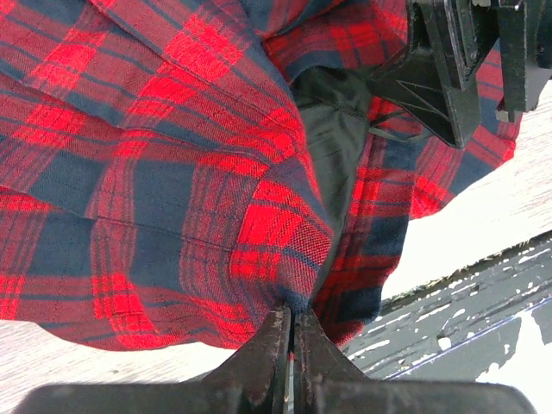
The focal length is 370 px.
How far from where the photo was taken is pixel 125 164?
20.7 cm

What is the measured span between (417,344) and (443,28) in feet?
0.95

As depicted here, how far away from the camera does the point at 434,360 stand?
348mm

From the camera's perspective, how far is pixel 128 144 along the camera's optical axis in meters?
0.21

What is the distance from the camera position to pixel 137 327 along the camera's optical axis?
222 mm

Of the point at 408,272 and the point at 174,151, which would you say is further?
the point at 408,272

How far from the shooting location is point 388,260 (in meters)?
0.24

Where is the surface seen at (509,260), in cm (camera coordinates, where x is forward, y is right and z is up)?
(35.3, 23.1, -5.3)

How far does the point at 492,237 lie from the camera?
13.65 inches

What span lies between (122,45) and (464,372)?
0.40 m

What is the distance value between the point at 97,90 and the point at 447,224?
11.67 inches

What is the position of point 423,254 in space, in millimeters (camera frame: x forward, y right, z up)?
(334, 136, -44)

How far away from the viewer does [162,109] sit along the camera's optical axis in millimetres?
214

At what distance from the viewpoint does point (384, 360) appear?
1.115 feet

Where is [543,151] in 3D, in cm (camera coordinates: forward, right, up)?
(34.6, 26.1, 5.4)

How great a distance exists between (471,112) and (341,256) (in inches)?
4.58

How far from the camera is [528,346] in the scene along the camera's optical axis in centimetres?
36.9

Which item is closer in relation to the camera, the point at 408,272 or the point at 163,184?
the point at 163,184

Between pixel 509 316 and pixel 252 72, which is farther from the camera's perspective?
pixel 509 316

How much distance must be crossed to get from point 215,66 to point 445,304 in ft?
0.96

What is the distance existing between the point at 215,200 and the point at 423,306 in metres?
0.25
